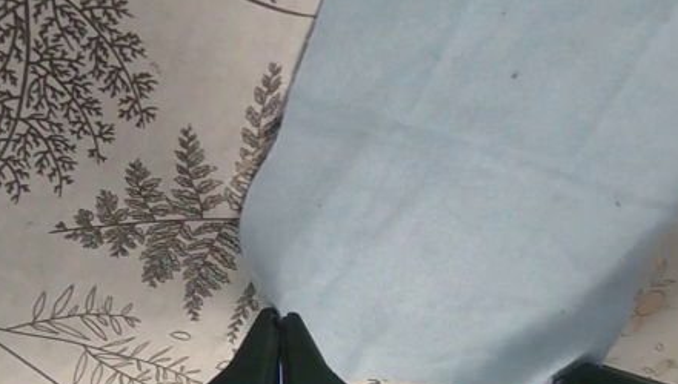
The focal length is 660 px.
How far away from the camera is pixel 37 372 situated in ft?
0.459

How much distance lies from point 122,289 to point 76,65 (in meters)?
0.050

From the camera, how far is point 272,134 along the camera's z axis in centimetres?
13.7

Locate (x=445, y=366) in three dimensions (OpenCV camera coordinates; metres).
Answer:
(0.032, 0.053, 0.198)

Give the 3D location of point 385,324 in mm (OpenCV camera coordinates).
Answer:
(12, 36, 179)

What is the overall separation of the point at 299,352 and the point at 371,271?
5.5 centimetres

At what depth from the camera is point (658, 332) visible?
0.240 metres

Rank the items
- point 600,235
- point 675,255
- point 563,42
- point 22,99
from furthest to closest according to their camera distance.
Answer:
point 675,255 > point 600,235 > point 563,42 > point 22,99

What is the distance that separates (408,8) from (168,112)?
0.171 ft

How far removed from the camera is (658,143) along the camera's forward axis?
18.9cm

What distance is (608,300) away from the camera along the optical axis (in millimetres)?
213

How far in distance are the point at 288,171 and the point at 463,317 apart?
0.077m

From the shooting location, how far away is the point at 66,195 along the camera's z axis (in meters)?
0.124

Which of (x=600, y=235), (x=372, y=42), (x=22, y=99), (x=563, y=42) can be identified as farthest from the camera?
(x=600, y=235)

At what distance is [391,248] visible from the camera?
0.165 meters

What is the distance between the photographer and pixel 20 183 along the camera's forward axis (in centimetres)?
11.9

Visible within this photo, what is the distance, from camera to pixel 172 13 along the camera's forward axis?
11.7 centimetres

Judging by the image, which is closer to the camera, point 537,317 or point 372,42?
point 372,42

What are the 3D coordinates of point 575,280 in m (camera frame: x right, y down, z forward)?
(0.070, 0.027, 0.200)

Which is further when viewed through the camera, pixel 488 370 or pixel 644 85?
pixel 488 370

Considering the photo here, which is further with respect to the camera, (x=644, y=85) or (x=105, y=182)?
(x=644, y=85)

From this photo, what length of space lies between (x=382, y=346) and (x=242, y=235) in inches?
2.36
